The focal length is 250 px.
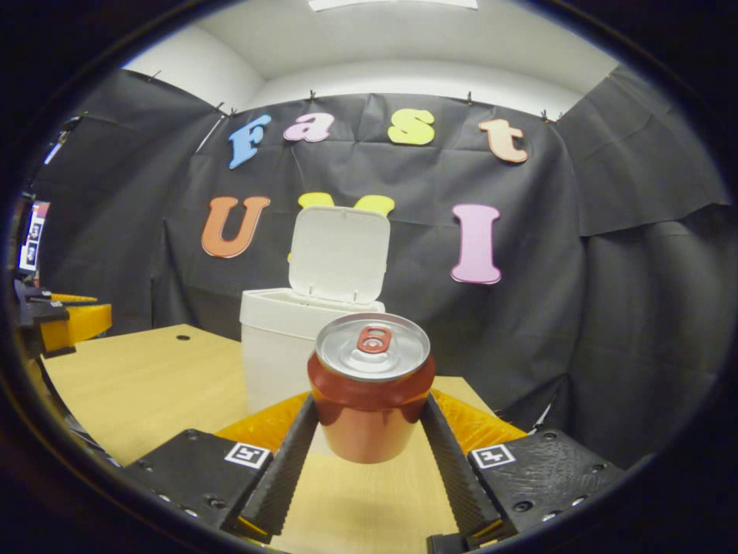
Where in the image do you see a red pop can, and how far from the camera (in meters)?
(371,388), 0.093 meters

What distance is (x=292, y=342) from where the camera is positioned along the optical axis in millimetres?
282

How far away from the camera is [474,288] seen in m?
0.739

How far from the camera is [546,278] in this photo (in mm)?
679

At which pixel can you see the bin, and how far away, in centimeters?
(278,347), 28.5 centimeters

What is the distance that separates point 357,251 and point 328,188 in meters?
0.521

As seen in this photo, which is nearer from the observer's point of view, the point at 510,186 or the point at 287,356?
the point at 287,356

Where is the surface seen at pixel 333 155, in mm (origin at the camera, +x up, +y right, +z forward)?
(564, -147, 884)

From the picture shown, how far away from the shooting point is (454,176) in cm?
79.8

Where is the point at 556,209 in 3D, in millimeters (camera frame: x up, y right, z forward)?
(289, 687, 677)

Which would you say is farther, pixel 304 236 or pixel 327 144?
pixel 327 144

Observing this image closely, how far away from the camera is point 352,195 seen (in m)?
0.851

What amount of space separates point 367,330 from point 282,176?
3.258ft

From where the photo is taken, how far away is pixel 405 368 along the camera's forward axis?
3.86 inches

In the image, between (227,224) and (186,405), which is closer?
(186,405)

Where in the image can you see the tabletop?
(140, 385)

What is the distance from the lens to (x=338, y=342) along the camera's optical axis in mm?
112

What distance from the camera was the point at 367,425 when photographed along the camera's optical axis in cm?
9.7

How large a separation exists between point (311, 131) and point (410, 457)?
4.285 feet

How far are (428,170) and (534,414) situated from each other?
1.122m
